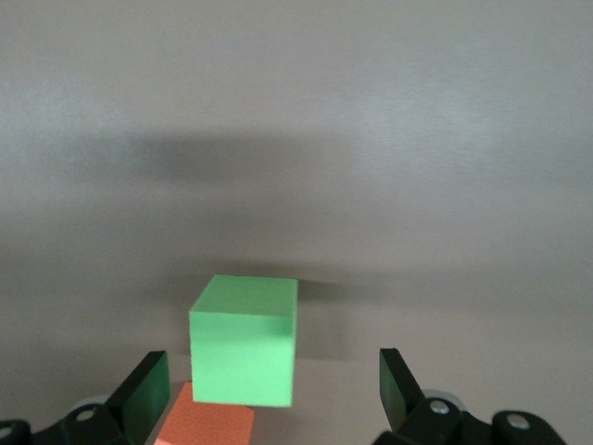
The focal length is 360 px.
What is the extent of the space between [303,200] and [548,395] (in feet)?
0.81

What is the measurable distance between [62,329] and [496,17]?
0.38 meters

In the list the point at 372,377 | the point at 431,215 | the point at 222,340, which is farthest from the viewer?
the point at 372,377

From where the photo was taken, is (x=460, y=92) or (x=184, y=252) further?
(x=184, y=252)

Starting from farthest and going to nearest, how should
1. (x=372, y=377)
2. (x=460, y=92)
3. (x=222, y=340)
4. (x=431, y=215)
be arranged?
(x=372, y=377) → (x=431, y=215) → (x=460, y=92) → (x=222, y=340)

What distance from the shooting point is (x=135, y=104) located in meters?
0.24

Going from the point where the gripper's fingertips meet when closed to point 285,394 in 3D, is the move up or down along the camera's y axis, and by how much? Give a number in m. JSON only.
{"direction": "down", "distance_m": 0.042}

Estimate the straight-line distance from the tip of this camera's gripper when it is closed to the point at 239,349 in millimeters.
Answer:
51

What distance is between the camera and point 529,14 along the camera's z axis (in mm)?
216

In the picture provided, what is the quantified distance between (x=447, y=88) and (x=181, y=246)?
0.692ft

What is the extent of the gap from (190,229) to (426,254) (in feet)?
0.56

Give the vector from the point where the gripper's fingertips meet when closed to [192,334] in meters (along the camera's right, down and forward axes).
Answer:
(-0.051, 0.004, 0.042)

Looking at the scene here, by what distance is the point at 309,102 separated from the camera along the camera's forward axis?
233 mm

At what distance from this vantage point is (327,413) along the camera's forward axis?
0.29 metres

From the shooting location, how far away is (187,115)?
23.9 cm

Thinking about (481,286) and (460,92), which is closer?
(460,92)

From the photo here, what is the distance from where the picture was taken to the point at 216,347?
0.21m

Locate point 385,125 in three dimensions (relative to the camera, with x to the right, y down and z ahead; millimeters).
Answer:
(57, -65, 235)

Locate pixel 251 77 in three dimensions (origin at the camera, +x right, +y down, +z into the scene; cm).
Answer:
(-3.1, -9.5, 23.1)

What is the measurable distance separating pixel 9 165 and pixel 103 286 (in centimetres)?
10.7

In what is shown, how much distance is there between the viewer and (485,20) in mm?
218

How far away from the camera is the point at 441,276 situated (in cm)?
25.9

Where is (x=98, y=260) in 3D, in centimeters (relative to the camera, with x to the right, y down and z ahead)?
(-15.0, 2.7, 26.6)

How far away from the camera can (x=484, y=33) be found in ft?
0.72

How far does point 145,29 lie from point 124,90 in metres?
0.04

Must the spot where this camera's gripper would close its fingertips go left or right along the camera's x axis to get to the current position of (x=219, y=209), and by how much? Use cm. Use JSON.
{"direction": "left", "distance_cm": 4.5}

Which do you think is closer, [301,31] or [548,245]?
[301,31]
